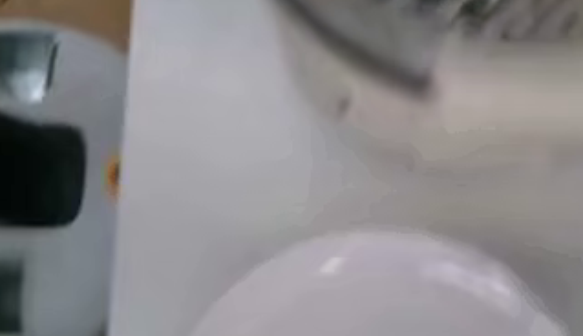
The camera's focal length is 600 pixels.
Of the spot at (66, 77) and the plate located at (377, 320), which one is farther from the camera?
The spot at (66, 77) is more distant.

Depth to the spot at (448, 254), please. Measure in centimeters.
The camera is 44.3 centimeters from the spot at (448, 254).

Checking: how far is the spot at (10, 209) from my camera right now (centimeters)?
I'd estimate 97.1 centimeters.

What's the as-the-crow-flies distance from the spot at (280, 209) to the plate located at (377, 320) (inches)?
Approximately 4.5 inches.

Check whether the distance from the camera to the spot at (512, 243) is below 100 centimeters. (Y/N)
Y.

